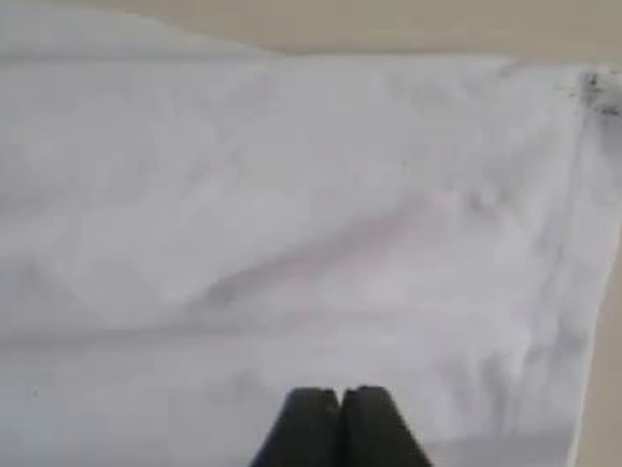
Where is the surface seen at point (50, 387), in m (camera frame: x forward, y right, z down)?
(0.316, -0.092, 0.054)

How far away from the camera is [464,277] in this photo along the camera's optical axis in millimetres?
318

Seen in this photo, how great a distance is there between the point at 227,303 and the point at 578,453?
0.133m

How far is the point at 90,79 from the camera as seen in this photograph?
0.344 metres

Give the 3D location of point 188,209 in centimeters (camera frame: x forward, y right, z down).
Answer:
(32.9, -4.6, -0.9)

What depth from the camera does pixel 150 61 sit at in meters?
0.347

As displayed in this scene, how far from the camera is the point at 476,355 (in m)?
0.311

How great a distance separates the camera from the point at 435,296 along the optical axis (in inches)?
12.47

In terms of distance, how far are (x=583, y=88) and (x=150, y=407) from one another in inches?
7.87

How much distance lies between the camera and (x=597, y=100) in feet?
1.091

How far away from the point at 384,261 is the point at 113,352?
0.336ft

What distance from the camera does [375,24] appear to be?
347mm

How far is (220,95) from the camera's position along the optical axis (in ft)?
1.118

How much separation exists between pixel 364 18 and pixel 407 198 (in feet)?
0.253

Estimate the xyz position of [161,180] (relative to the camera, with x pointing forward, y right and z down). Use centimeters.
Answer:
(33.2, -5.6, -2.0)

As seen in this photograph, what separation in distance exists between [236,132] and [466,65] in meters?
0.093

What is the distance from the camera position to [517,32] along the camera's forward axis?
0.342m

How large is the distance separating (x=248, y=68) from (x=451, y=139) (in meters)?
0.084
